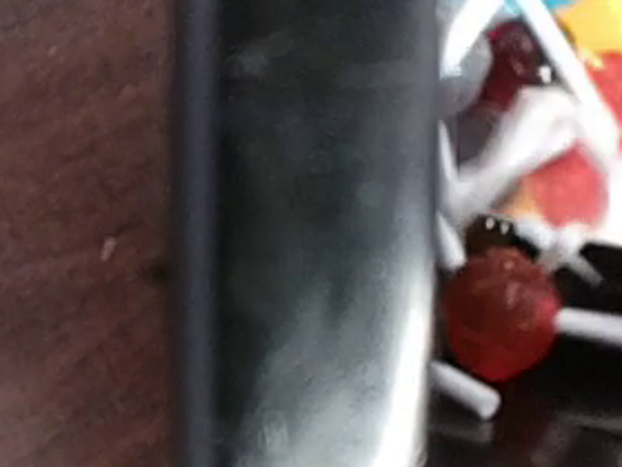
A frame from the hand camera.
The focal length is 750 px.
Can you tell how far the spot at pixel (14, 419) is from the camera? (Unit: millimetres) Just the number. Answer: 147
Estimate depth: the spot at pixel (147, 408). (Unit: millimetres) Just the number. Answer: 154
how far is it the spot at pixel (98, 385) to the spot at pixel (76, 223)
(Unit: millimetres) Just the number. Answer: 35
